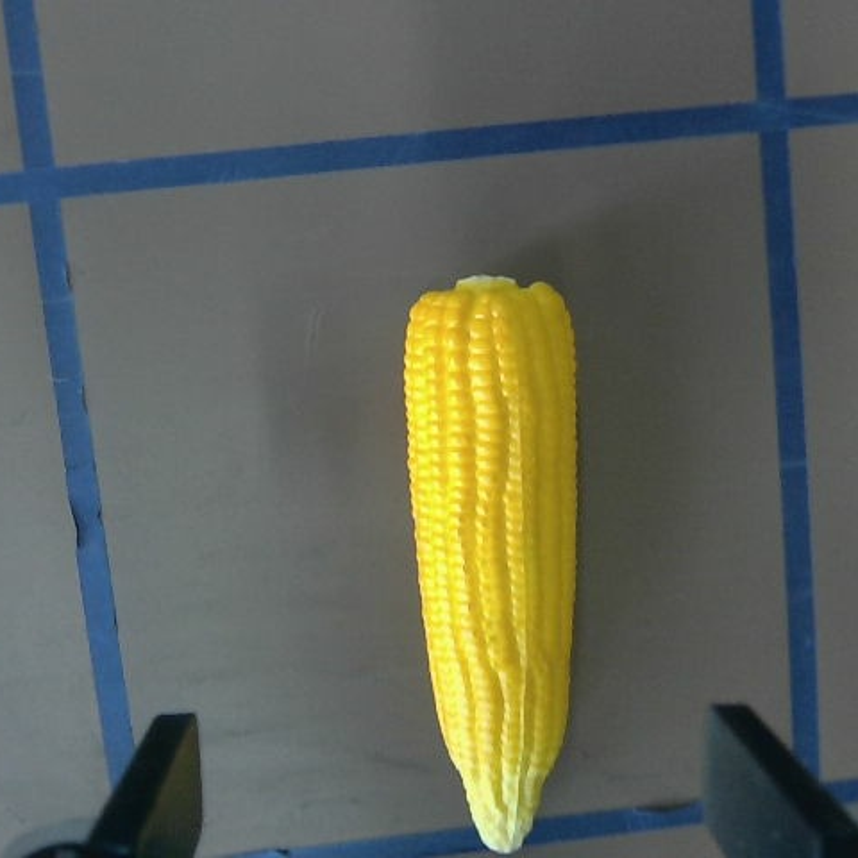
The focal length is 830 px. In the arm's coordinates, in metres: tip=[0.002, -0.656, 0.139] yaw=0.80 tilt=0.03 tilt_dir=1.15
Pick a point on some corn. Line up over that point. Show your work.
Corn: pixel (488, 365)
Where the gripper would land: (407, 566)
Gap right in the picture ≈ 0.021 m
Gap up in the picture ≈ 0.069 m
Picture right, in the arm's axes = (cos(yaw), sin(yaw)) = (cos(0.80), sin(0.80)) = (0.697, 0.717)
Picture up, in the arm's axes = (-sin(yaw), cos(yaw)) = (-0.717, 0.697)
Move = gap right · picture right + gap up · picture up = 0.021 · (0.697, 0.717) + 0.069 · (-0.717, 0.697) = (-0.035, 0.063) m
New position = tip + move = (0.002, -0.656) + (-0.035, 0.063) = (-0.033, -0.593) m
Length of the move = √((-0.035)² + 0.063²) = 0.072 m
Lined up before moving (within 0.02 m)? 0.072 ≥ 0.02, so no
